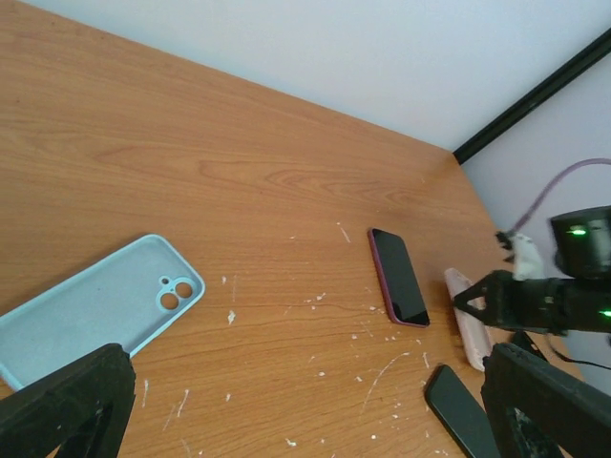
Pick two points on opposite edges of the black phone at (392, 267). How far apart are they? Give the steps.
Actual size ≈ 14.3 cm
Edge pixels: (381, 230), (411, 325)
Apparent size = √((411 − 381)² + (325 − 230)²) = 100 px
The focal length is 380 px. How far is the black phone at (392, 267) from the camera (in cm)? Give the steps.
Depth = focal length × actual size ÷ apparent size = 380 × 14.3 ÷ 100 = 54.3 cm
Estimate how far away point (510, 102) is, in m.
0.83
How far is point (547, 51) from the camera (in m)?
0.72
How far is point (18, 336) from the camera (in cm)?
25.2
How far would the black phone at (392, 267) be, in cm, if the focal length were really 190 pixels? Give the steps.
Depth = focal length × actual size ÷ apparent size = 190 × 14.3 ÷ 100 = 27.2 cm
